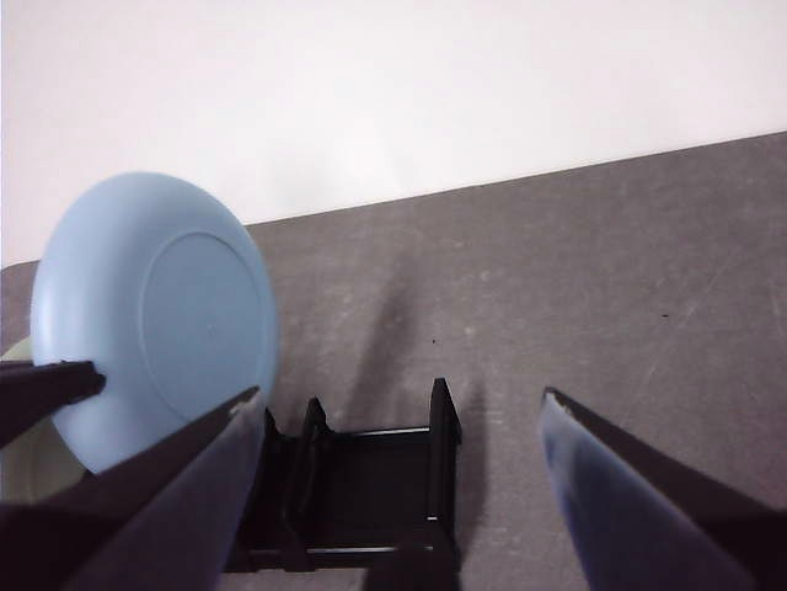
> Straight-line distance, gripper fingertips to the rack at <369, 473>? Tell me briefly.
Roughly 37.3 cm.
> Straight-line distance, gripper fingertips to the blue plate at <155, 309>? Tell me briefly.
Roughly 21.3 cm.
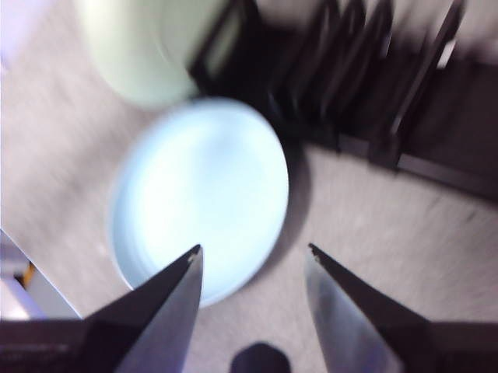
> Straight-line distance, gripper fingertips to the blue plate at <202, 194>? Tell me briefly.
Roughly 22.9 cm.
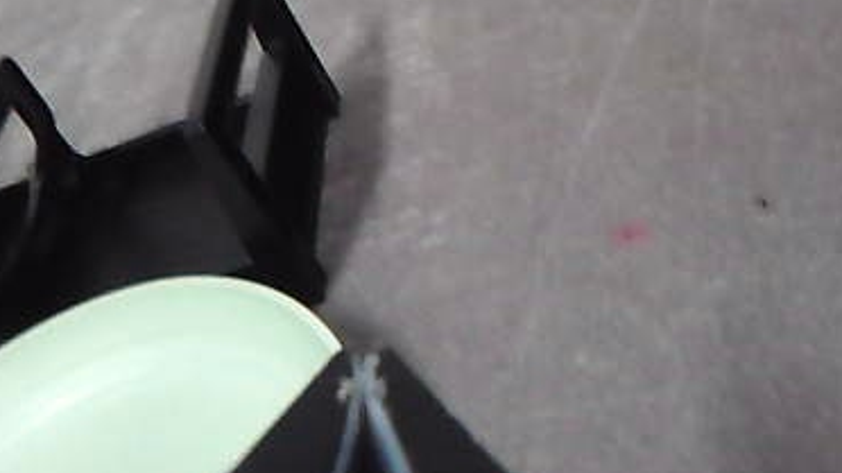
> Straight-line distance, gripper fingertips to the green plate at <73, 442>? Tell me briefly.
Roughly 20.0 cm.
